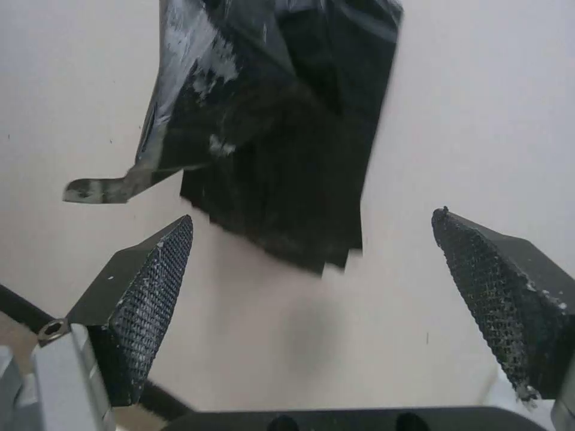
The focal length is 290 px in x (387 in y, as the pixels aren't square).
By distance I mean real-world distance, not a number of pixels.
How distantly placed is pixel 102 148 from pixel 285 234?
38.7cm

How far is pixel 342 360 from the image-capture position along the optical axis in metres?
0.515

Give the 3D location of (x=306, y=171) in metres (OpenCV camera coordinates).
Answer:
(0.030, -0.052, 0.451)

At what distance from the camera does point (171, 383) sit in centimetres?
63.5

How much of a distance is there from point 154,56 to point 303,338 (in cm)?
45.6

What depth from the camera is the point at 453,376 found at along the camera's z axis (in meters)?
0.465

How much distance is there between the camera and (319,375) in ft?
1.752

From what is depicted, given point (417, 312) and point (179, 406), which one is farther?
point (179, 406)

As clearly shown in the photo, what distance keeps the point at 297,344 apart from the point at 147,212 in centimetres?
34.6

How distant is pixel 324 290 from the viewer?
1.639 feet

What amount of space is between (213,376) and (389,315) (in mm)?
368

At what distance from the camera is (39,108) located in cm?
58.1

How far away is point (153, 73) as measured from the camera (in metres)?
0.504

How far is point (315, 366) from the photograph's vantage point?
53.3cm

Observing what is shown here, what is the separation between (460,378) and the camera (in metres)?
0.462

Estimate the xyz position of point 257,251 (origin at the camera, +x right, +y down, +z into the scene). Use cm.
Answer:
(-5.4, 4.7, 52.0)

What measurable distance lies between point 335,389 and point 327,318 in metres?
0.109

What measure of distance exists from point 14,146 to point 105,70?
281 millimetres

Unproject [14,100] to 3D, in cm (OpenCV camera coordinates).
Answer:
(-56.3, -18.0, 59.2)
